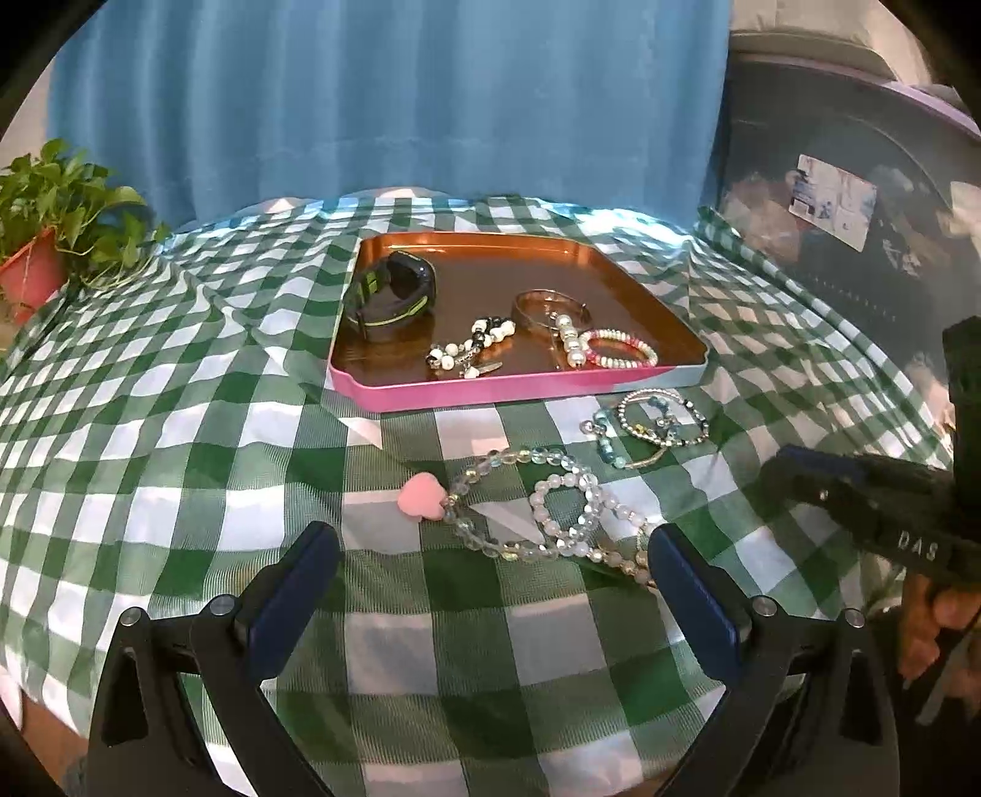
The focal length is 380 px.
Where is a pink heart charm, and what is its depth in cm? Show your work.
Pixel: (420, 496)
Edges: (418, 519), (426, 472)
Size in pixels = sqrt((426 - 418)**2 + (519 - 472)**2) = 48 px
Real size ~ 2.0 cm
Distance = focal length * real size / size in pixels = 380 * 2.0 / 48 = 15.8 cm
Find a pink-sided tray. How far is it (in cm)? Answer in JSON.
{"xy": [482, 270], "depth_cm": 33.9}
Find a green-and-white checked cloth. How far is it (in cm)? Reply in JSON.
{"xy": [175, 430], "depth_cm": 15.4}
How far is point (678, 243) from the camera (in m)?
0.529
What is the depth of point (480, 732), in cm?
8.7
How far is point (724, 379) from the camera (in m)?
0.228
